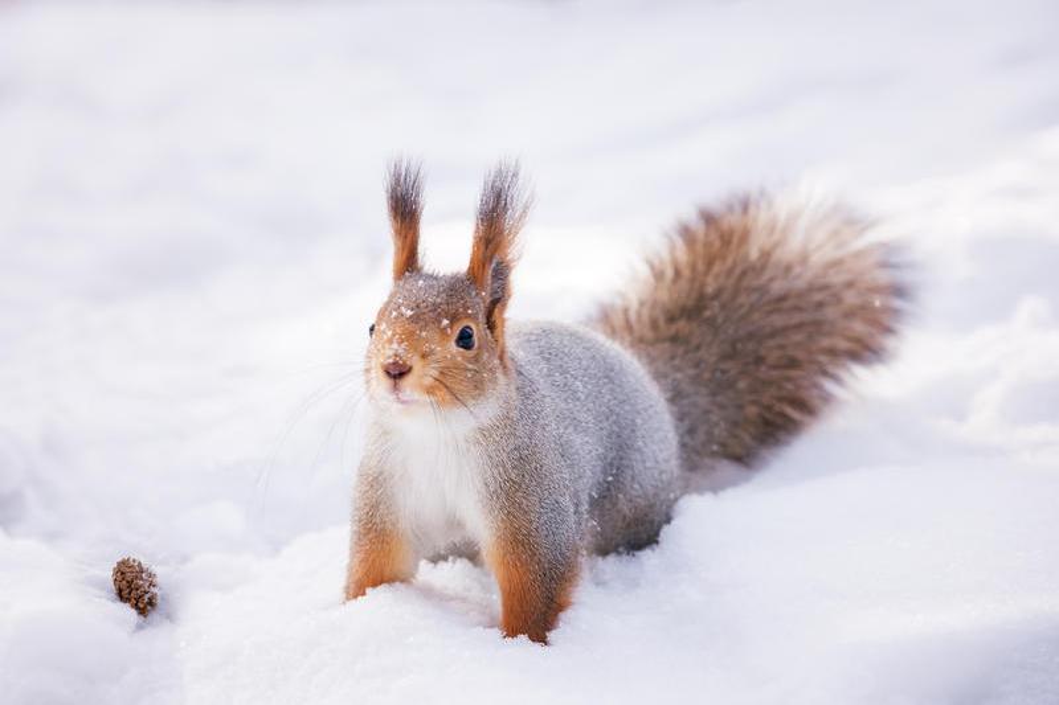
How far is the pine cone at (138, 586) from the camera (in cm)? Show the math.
Edge pixels: (138, 559), (138, 615)
Real size ≈ 2.5 cm
Size in the image = 615 − 559 = 56 px
Focal length ≈ 5120 px
Depth = focal length × real size / size in the image = 5120 × 2.5 / 56 = 228.6 cm
